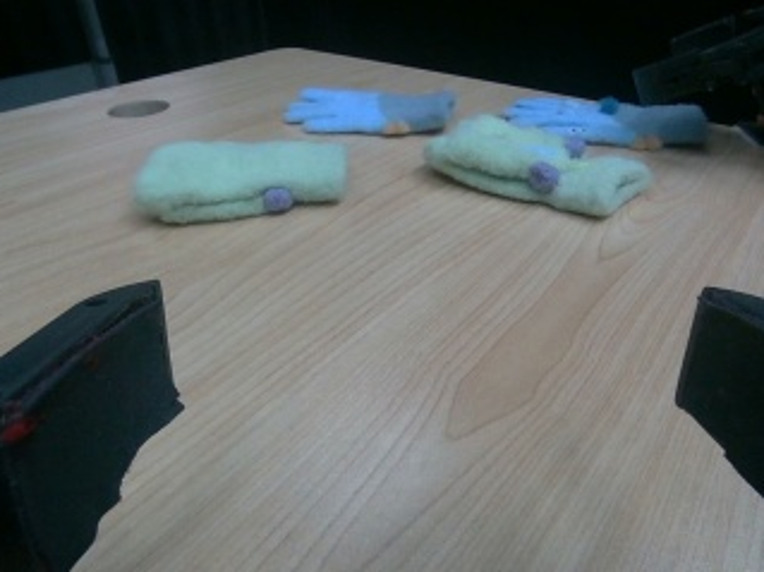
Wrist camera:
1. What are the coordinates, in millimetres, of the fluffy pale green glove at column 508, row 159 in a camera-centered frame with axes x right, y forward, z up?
(72, 283, 69)
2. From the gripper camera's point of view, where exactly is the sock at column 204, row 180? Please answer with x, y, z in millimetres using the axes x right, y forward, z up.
(-89, 268, 54)
